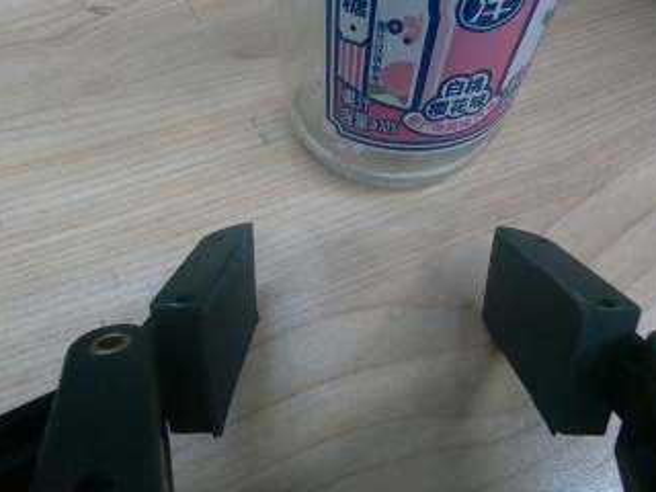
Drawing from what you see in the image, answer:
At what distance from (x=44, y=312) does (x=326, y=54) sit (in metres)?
0.09

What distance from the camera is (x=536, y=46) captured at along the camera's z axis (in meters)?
0.09

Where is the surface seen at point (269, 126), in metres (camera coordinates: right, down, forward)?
(-0.018, -0.037, 0.137)

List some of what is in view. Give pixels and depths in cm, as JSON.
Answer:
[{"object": "pink label", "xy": [417, 83], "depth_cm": 8.8}]

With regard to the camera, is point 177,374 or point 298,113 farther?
point 298,113

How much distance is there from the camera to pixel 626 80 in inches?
5.80

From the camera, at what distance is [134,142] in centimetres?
13.4

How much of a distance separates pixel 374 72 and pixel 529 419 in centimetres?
8.1

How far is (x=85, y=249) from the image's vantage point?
0.12 m

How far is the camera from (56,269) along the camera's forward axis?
0.11 meters

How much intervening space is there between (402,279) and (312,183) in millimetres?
38

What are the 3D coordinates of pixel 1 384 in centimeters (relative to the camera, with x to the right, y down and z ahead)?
(-7.4, 3.1, 10.0)

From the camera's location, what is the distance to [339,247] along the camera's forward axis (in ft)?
0.38

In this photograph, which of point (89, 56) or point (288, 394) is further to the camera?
point (89, 56)

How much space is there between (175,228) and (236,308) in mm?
50

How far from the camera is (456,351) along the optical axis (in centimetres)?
10.4

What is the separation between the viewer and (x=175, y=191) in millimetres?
125

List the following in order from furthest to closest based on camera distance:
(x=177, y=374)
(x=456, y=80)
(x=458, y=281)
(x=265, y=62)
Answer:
(x=265, y=62), (x=458, y=281), (x=456, y=80), (x=177, y=374)
